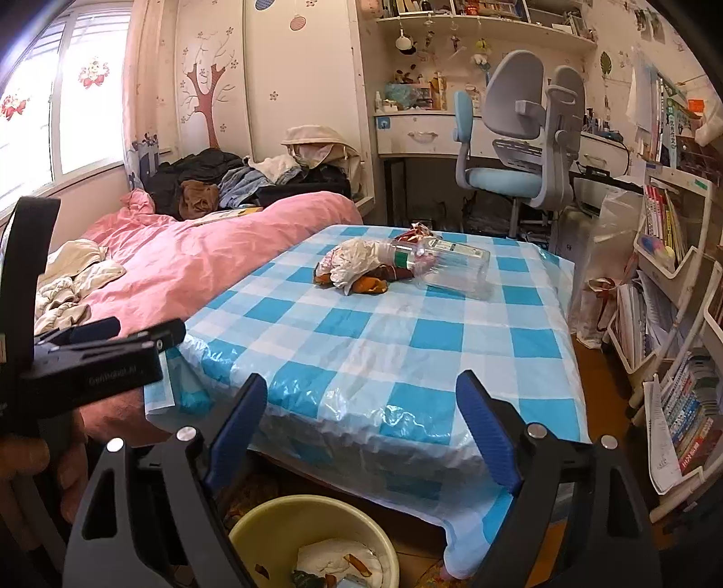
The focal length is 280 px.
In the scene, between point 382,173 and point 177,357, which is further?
point 382,173

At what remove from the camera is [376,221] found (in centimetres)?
127.4

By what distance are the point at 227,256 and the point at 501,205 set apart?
1.480 meters

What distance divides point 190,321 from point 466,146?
88.3 cm

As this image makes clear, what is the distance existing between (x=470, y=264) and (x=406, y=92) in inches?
50.48

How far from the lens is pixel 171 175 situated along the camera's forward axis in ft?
3.633

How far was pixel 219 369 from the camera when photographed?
0.271 meters

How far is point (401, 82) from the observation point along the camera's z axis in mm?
1230

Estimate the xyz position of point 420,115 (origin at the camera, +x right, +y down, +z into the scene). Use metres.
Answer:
(0.251, -0.797, 0.959)

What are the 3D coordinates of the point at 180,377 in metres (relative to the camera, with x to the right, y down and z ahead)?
(-0.255, 0.103, 0.324)

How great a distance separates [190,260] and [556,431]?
569mm

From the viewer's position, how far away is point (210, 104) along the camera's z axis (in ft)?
3.624

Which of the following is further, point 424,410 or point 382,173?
point 382,173

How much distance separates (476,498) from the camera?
0.191 meters

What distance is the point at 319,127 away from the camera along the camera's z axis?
92.8 centimetres

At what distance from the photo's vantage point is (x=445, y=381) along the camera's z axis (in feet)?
0.760

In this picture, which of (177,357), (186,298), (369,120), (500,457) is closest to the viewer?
(500,457)

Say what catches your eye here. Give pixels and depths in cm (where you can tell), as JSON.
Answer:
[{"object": "clear plastic bottle", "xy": [446, 266]}, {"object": "yellow bin", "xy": [279, 505], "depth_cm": 28.1}, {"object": "blue-checked table", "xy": [407, 339], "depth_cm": 29.1}, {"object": "blue-grey desk chair", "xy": [519, 172], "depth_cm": 67.6}]
